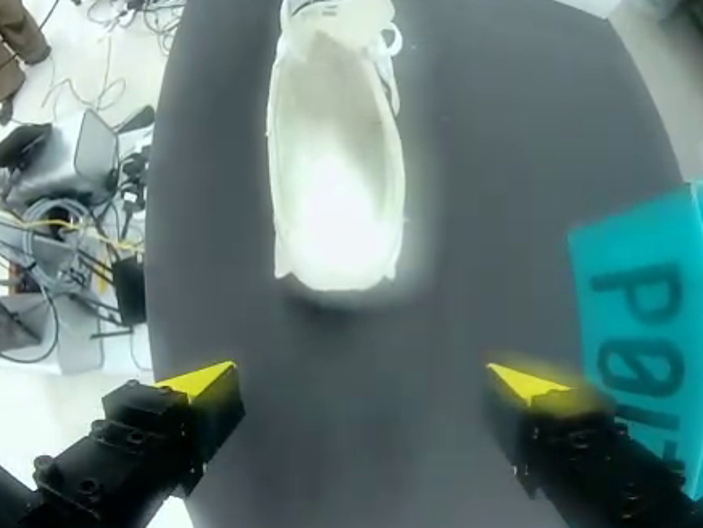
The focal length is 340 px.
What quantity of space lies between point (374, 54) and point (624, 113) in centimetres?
40.4

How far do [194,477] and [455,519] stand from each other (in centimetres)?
28.8

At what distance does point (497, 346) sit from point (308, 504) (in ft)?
0.703

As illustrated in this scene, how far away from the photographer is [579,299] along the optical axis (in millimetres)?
275

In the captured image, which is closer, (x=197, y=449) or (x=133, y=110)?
(x=197, y=449)

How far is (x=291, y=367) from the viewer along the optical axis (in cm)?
25.6

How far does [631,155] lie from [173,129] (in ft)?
1.768

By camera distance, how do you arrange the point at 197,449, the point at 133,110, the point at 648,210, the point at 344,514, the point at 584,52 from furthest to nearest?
the point at 133,110 → the point at 584,52 → the point at 344,514 → the point at 648,210 → the point at 197,449

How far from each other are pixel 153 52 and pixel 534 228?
62.34 inches

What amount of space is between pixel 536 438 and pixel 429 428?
0.697 ft

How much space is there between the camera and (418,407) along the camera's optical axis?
0.846 feet

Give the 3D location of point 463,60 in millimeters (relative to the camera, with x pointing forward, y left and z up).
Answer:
(310, -121, 221)

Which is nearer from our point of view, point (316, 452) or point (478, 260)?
point (316, 452)

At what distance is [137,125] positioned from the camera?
1.021 metres

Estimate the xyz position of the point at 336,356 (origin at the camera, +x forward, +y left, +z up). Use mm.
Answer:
(259, 12, -72)

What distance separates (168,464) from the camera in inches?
2.41

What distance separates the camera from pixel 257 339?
25.7cm

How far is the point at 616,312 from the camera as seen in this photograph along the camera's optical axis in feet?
0.740

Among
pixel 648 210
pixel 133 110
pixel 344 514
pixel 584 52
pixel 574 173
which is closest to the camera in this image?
pixel 648 210

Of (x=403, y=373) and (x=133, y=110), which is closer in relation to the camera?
(x=403, y=373)

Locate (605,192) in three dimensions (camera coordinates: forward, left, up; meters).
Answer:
(0.303, -0.289, 0.077)

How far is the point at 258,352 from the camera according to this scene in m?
0.255

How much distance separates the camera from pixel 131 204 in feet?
2.860
